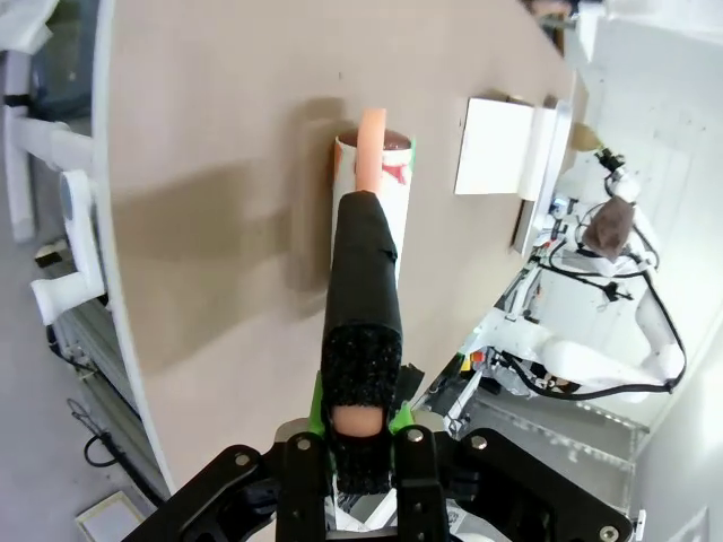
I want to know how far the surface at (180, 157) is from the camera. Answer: Somewhere near 14.3 cm.
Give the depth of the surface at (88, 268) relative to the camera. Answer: Around 24.1 cm.
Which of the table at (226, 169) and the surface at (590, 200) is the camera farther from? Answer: the surface at (590, 200)
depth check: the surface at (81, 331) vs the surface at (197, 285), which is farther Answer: The surface at (81, 331) is further away.
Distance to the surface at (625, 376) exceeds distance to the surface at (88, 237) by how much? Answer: My estimate is 73.5 cm.
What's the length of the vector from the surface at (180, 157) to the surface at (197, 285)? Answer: About 6.0 cm, straight-line.
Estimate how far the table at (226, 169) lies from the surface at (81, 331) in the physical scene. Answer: Looks like 55.9 cm.
